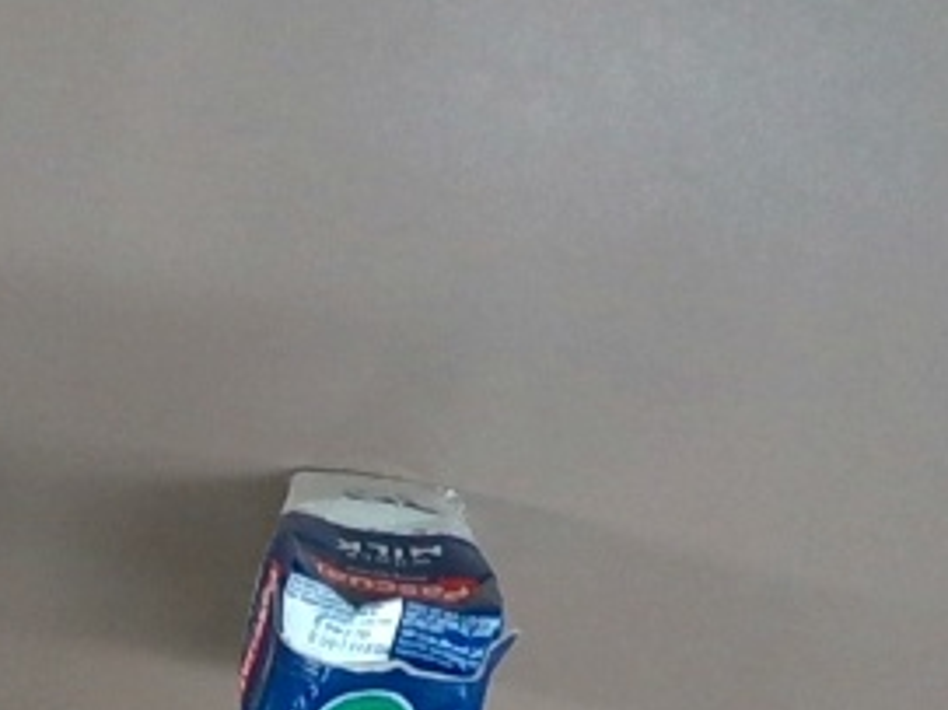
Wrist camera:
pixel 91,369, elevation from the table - 0 in
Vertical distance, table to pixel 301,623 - 8 in
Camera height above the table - 22 in
